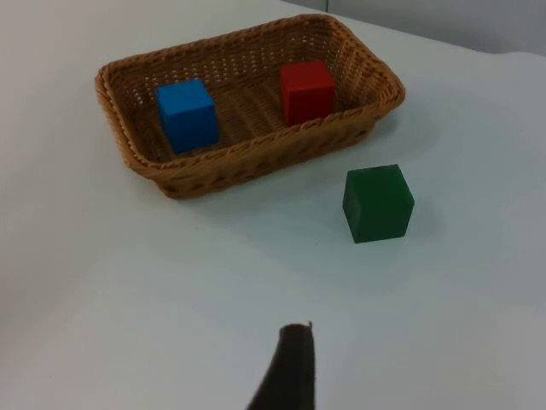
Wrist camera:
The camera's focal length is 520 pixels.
Looking at the basket near (237, 64) and the blue cube near (186, 104), the camera sits closer to the blue cube.
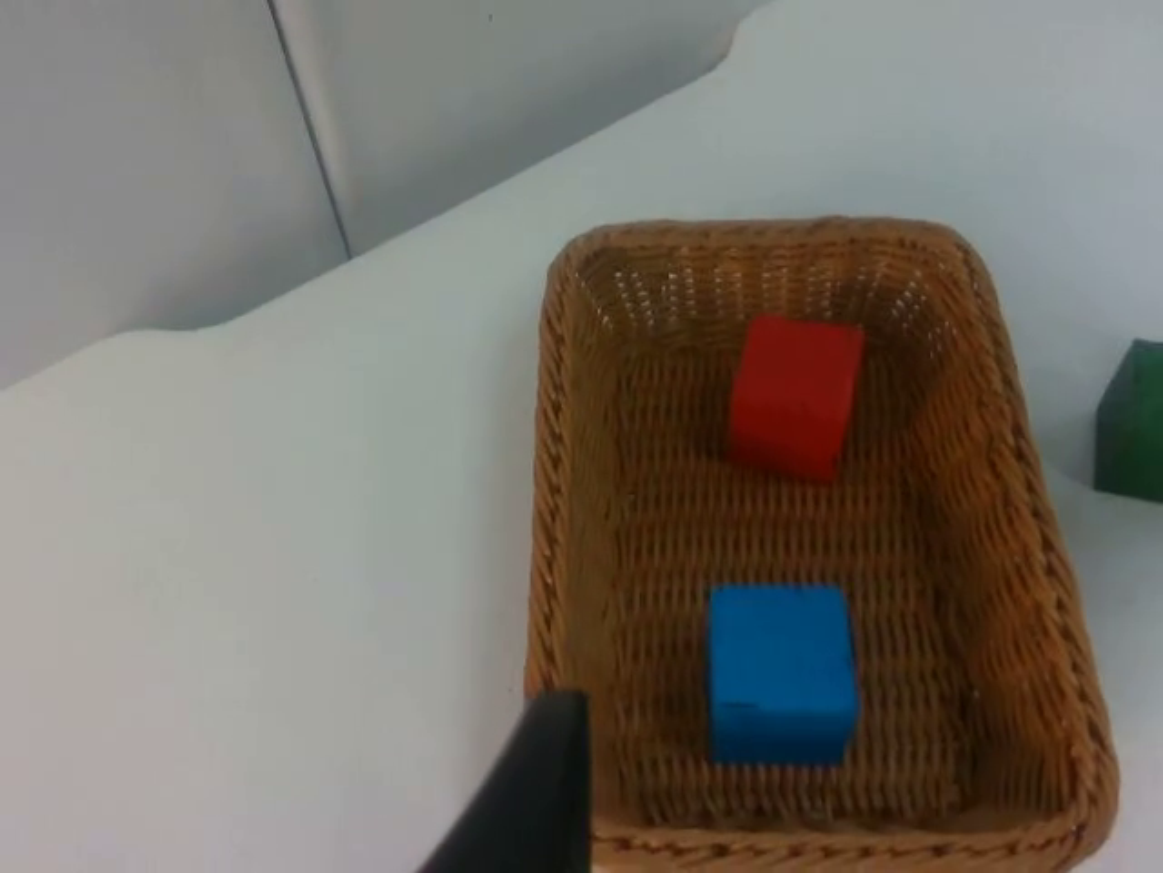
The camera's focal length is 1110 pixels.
Looking at the red cube near (793, 390) and the blue cube near (785, 699), the camera sits closer to the blue cube.
